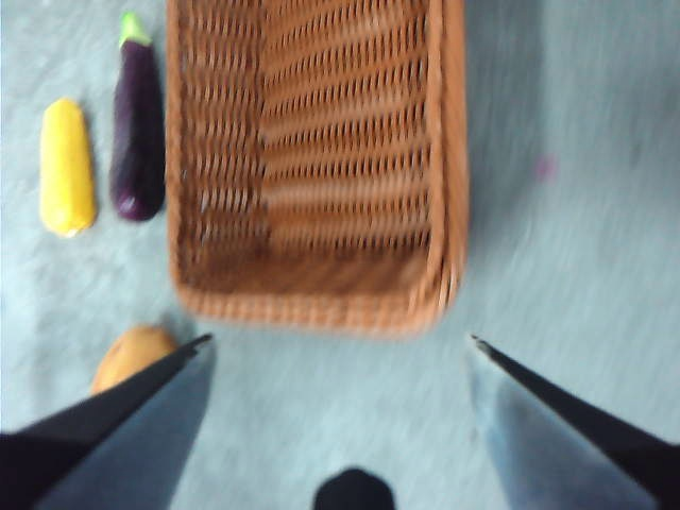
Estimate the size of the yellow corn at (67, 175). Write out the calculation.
Real size ≈ 13.7 cm
Endpoints: (67, 236), (68, 100)
Apparent size = √((68 − 67)² + (236 − 100)²) = 136 px
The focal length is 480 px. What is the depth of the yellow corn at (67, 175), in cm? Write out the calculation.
Distance = focal length × real size ÷ apparent size = 480 × 13.7 ÷ 136 = 48.4 cm
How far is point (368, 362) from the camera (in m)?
0.289
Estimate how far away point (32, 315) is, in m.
0.540
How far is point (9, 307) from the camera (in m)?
0.577
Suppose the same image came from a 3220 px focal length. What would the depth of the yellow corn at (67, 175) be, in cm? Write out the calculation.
Distance = focal length × real size ÷ apparent size = 3220 × 13.7 ÷ 136 = 324.4 cm
